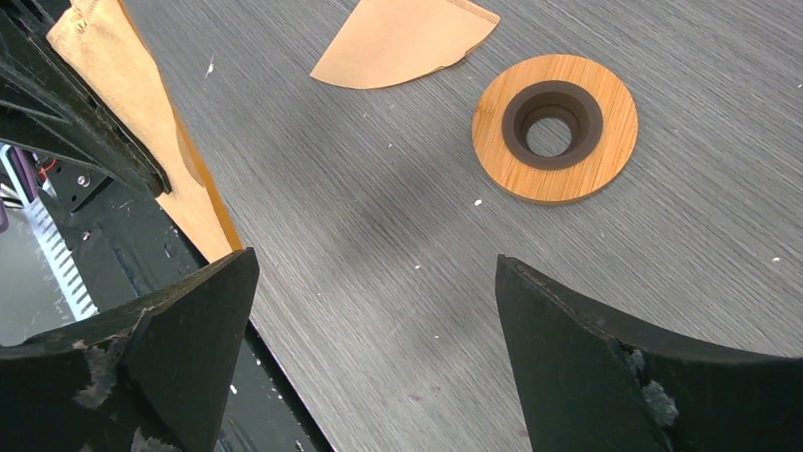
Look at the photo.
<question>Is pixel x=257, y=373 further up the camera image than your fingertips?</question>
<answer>No</answer>
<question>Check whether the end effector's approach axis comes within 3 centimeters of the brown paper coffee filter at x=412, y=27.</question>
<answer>No</answer>
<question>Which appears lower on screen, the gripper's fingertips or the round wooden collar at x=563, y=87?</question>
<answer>The gripper's fingertips</answer>
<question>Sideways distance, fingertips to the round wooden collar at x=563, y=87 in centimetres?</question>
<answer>right by 12.0</answer>
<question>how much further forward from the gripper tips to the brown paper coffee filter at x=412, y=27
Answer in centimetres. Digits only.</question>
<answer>25.1</answer>
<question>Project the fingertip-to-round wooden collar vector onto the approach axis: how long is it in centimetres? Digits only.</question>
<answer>15.7</answer>
